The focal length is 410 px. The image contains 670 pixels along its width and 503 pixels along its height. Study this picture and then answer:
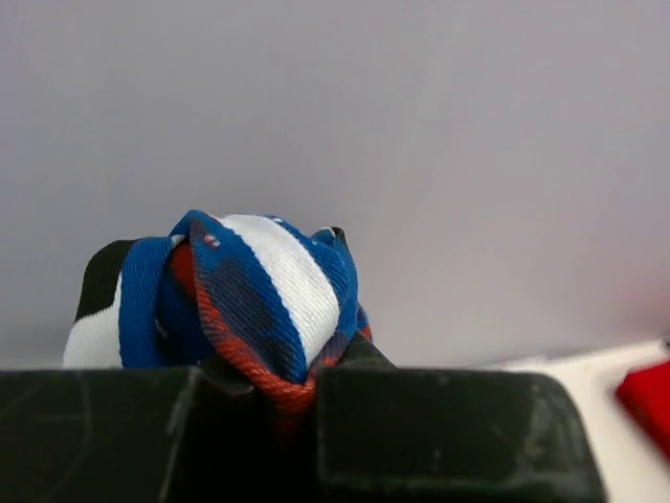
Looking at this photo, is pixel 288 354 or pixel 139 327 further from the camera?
pixel 139 327

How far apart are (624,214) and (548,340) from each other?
0.763ft

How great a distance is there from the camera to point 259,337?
84mm

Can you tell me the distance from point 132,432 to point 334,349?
0.061m

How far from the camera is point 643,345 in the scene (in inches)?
27.36

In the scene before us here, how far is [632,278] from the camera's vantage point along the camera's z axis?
51.8cm

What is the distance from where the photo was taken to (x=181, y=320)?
0.364 ft

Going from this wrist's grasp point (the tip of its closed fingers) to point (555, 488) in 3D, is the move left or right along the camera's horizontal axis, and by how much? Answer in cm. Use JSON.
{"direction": "right", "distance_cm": 2.1}

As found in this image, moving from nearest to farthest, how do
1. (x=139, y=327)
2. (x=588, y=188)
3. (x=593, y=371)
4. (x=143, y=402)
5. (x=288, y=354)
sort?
(x=143, y=402)
(x=288, y=354)
(x=139, y=327)
(x=588, y=188)
(x=593, y=371)

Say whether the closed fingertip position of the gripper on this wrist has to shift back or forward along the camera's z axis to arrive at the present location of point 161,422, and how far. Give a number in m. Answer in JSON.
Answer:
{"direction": "back", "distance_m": 0.116}

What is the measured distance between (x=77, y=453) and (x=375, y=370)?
24 mm

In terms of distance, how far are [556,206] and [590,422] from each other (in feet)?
1.202

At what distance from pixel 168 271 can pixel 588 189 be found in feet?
1.254

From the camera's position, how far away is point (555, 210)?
1.232 feet

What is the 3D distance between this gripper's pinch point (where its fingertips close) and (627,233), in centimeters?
44.2

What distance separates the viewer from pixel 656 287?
557 mm

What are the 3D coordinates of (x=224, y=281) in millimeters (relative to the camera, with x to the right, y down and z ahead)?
(-23, 6, 91)

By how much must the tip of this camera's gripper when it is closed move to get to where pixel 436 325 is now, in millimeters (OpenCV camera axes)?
(128, 62, 313)

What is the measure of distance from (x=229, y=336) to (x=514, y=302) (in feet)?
1.513

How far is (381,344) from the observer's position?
1.506 ft

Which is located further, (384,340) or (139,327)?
(384,340)

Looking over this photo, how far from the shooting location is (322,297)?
94 mm

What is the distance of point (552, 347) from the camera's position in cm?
60.3

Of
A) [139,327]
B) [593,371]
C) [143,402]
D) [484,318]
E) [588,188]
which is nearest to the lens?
[143,402]

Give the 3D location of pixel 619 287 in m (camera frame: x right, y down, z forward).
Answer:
(0.378, 0.042, 0.525)

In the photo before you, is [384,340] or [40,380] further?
[384,340]

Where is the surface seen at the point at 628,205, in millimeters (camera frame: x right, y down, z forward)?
(300, -49, 405)
